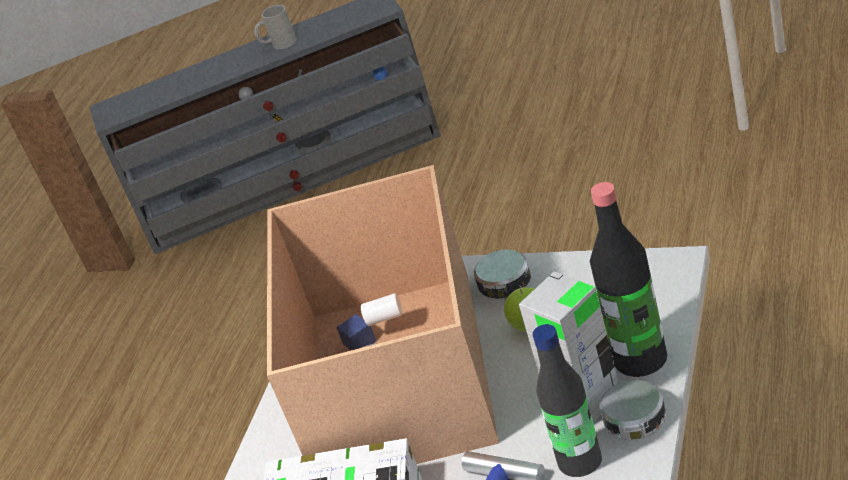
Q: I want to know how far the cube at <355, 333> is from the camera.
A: about 2.13 m
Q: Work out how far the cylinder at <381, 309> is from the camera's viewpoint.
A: about 2.11 m
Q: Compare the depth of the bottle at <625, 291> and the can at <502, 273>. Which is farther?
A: the can
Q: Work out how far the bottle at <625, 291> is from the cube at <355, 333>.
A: about 0.46 m
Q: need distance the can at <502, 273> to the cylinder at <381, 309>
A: about 0.20 m
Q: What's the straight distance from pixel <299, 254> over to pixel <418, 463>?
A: about 0.41 m
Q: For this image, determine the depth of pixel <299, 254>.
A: about 2.17 m
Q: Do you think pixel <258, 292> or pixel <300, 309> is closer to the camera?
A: pixel <300, 309>
